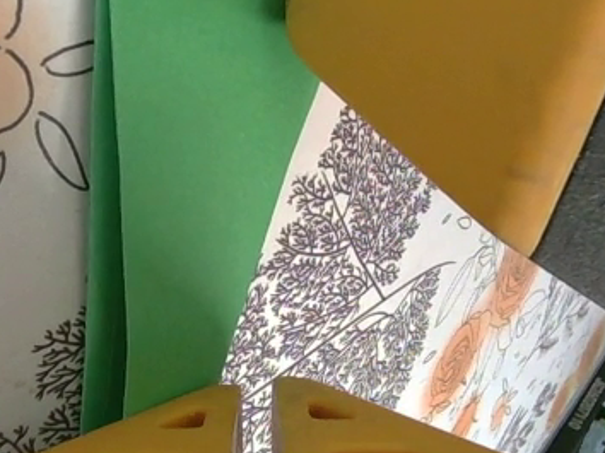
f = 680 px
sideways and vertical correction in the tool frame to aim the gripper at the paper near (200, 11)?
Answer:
0.7 centimetres to the left and 5.4 centimetres up.
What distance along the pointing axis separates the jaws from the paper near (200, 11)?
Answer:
0.8 centimetres.
